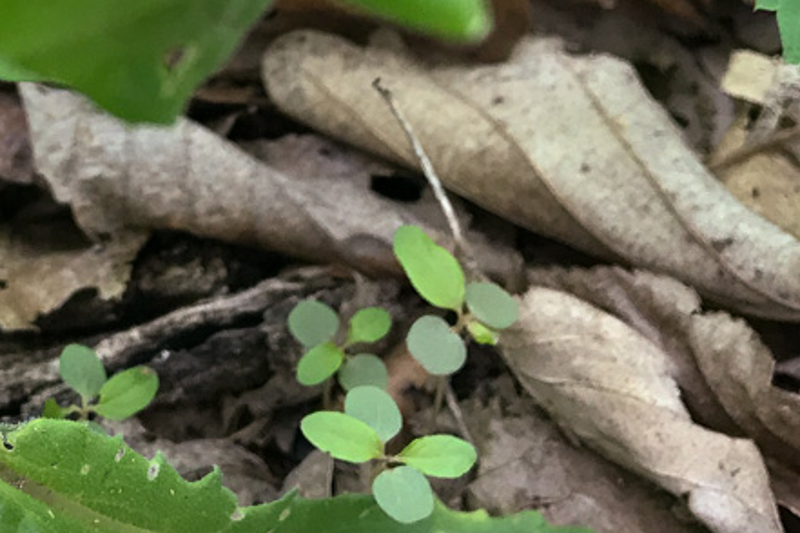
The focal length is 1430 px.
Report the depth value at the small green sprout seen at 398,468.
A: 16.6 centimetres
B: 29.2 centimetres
A
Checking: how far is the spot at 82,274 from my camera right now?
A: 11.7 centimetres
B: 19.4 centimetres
B
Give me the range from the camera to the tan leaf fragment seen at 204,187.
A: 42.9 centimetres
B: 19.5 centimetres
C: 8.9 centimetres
B
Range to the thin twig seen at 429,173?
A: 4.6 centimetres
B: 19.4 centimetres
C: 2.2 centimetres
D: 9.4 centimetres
B
